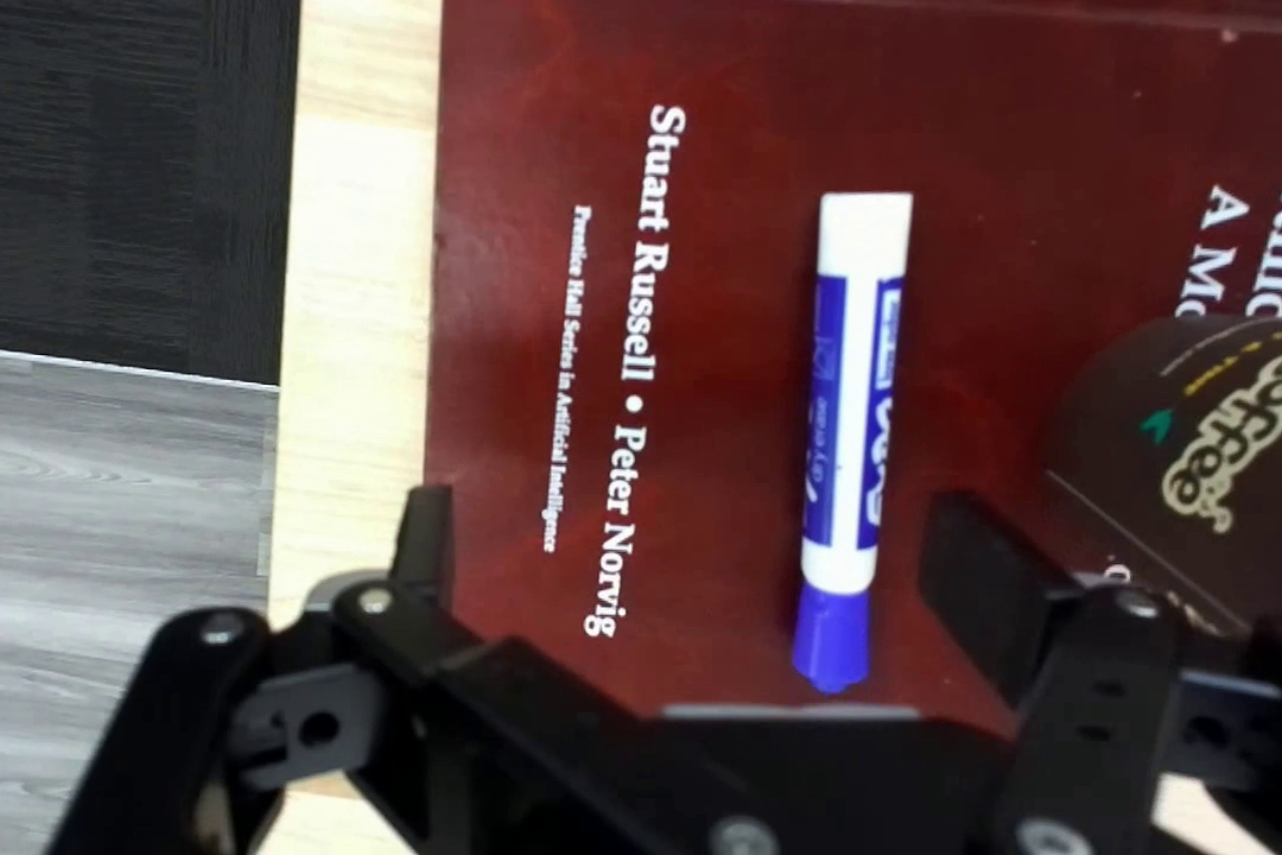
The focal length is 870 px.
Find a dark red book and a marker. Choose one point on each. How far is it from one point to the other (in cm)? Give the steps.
Dark red book: pixel (1068, 120), depth ≈ 19.6 cm
Marker: pixel (862, 217), depth ≈ 18.9 cm
Difference across the image ≈ 5.4 cm
Depth difference = 19.6 - 18.9 = 0.7 cm
Distance = sqrt(difference across the image^2 + depth difference^2) = sqrt(5.4^2 + 0.7^2) = 5.4 cm
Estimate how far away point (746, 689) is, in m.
0.24
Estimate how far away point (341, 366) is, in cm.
25.2
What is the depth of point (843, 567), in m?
0.21
